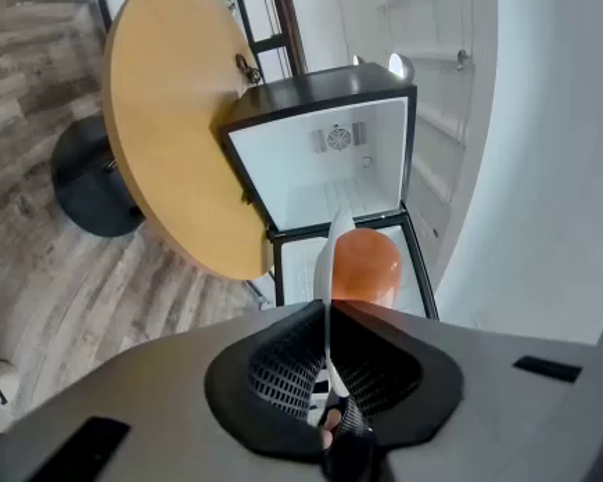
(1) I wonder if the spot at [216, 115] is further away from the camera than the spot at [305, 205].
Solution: No.
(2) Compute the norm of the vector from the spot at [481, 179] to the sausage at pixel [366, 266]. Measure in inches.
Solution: About 78.3 inches.
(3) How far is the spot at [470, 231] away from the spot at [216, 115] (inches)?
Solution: About 98.7 inches.
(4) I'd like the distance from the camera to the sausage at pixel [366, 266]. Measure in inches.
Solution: About 4.8 inches.
